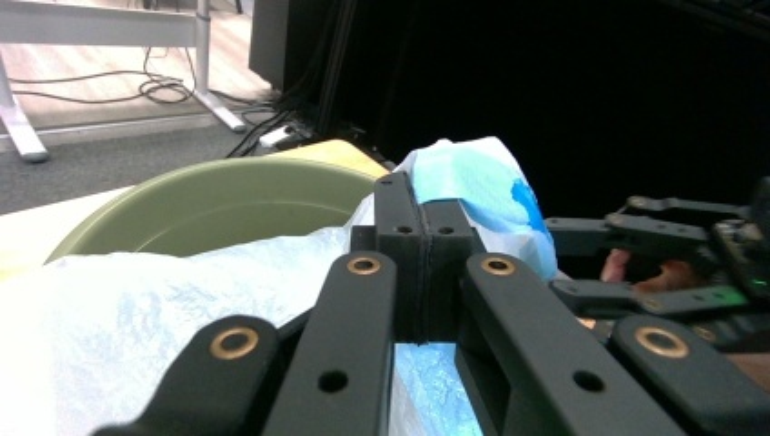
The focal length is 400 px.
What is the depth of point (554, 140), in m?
1.206
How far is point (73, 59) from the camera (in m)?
1.916
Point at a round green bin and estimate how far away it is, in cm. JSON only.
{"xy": [222, 204], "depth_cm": 24.6}
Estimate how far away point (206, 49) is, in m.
1.841
